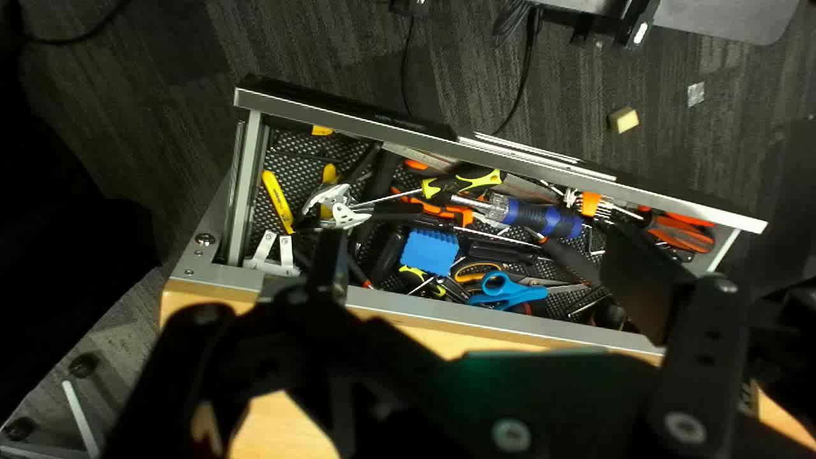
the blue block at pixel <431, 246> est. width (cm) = 6.3
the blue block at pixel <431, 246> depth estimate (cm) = 56.8
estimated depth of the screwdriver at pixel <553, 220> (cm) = 56.8
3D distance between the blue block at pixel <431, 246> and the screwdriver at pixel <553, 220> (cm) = 15.2
